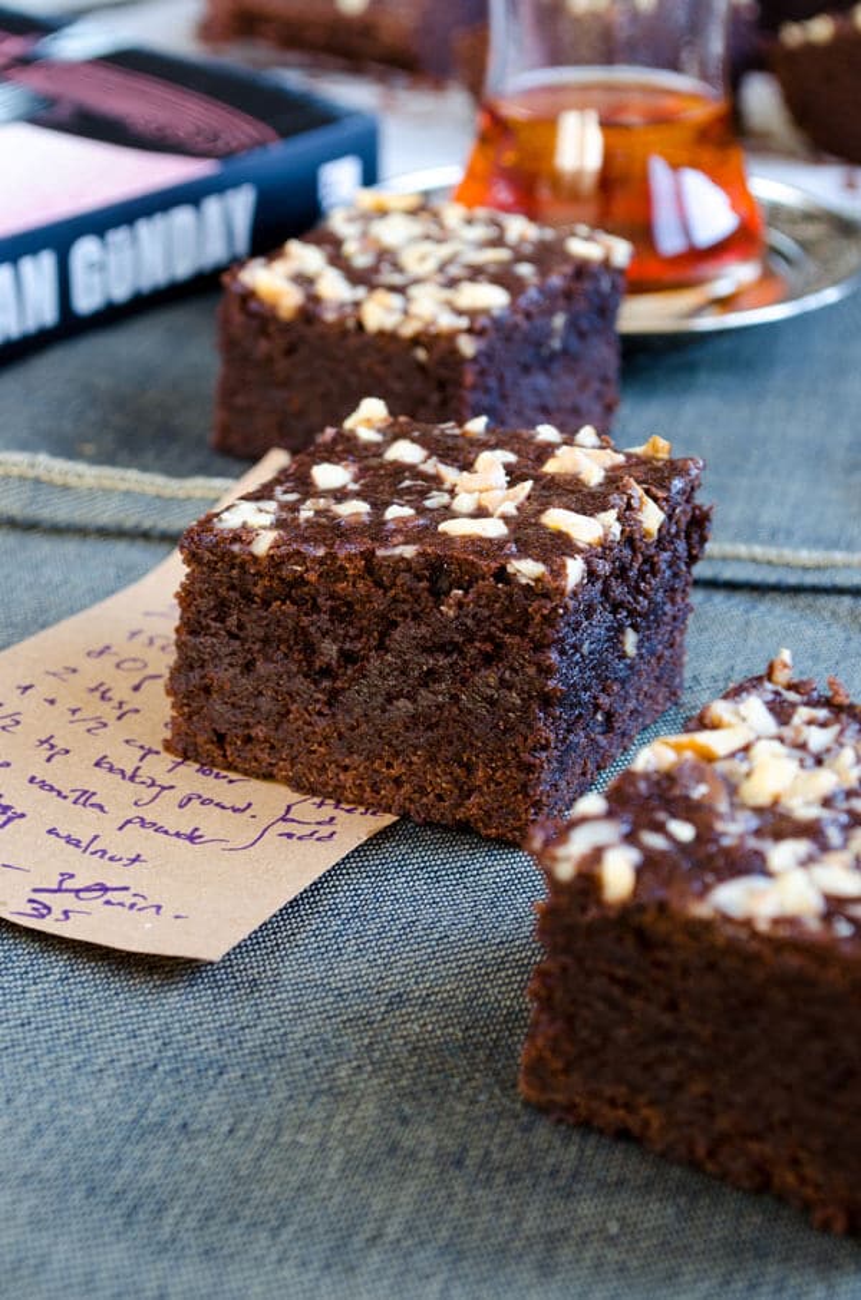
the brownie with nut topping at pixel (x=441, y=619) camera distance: 32.1 cm
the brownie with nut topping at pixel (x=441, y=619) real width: 5.9 cm
